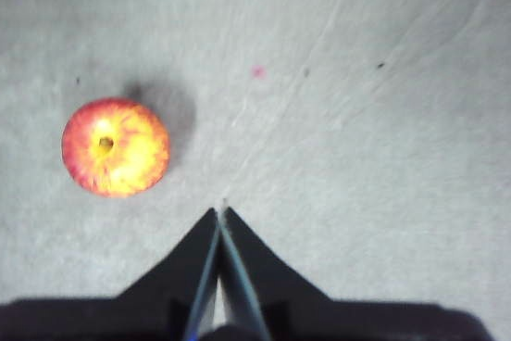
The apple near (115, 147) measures 7.7 centimeters across.
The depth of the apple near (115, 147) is 29.2 centimeters.
